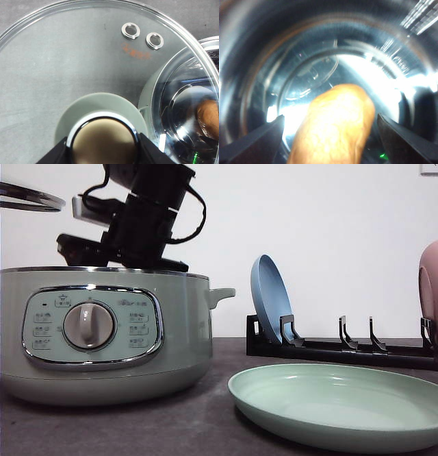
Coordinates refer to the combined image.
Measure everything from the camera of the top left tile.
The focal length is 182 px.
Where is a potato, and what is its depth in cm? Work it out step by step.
Location: (209, 118)
Opposite edges: (206, 100), (210, 137)
Span in the image = sqrt((210 - 206)^2 + (137 - 100)^2) = 37 px
True span ≈ 6.6 cm
Distance from the camera = focal length * true span / span in the image = 182 * 6.6 / 37 = 32.5 cm
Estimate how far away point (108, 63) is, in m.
0.434
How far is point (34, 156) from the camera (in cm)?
40.6
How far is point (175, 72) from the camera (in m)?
0.292
